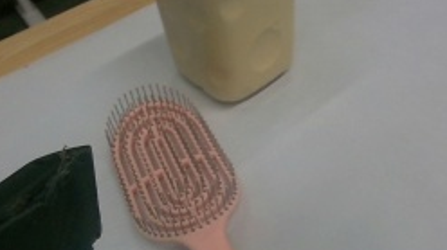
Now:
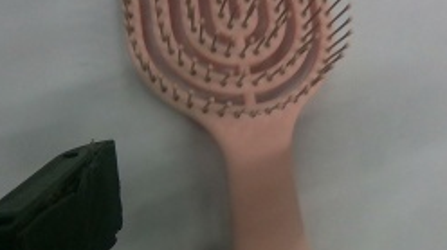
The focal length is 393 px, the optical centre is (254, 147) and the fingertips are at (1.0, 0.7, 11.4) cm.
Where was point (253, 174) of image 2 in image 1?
out of view
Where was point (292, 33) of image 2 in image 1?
[213, 187]
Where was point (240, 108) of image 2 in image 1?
[194, 227]
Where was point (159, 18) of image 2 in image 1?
[147, 206]
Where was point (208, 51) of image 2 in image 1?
[173, 209]
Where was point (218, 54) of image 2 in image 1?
[178, 209]
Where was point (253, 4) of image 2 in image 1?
[190, 183]
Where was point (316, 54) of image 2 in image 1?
[229, 192]
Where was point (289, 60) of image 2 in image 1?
[215, 199]
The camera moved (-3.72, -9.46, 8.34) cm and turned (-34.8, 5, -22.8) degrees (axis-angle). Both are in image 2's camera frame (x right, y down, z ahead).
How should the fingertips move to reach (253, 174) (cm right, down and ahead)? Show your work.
In image 1: out of view, so can't triangulate
Depth ≈ 11.7 cm
Right of the camera = (x - centre x) * depth / focal length = (253 - 254) * 11.7 / 393 = 0.0 cm
Down from the camera = (y - centre y) * depth / focal length = (174 - 147) * 11.7 / 393 = 0.8 cm
Offset = (right, down, depth) - fingertips = (0.0, 0.8, 11.7) - (1.0, 0.7, 11.4) = (-1.0, 0.1, 0.3) cm
Between the fingers? yes
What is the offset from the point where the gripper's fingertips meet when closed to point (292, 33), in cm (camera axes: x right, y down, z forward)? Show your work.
In image 1: (213, 187)
Lens distortion: small
With the camera's turn undone = (213, 187) rotated by (34.8, -5, 22.8) degrees = (208, -97)
Shift in y = -97 - 33 = -130 px
Pixels from centre = -97 - 147 = -244 px
Depth = (focal length * move down - pixels from centre * move ahead) / shift = (393 * (-9.46) - (-244) * 8.34) / (-130) = (-3717.78 - (-2034.96)) / (-130) = -1682.82 / (-130) = 12.9 cm
Right of the camera = (x - centre x) * depth / focal length = (292 - 254) * 12.9 / 393 = 1.2 cm
Down from the camera = (y - centre y) * depth / focal length = (33 - 147) * 12.9 / 393 = -3.7 cm
Offset = (right, down, depth) - fingertips = (1.2, -3.7, 12.9) - (1.0, 0.7, 11.4) = (0.2, -4.4, 1.5) cm
Between the fingers? no
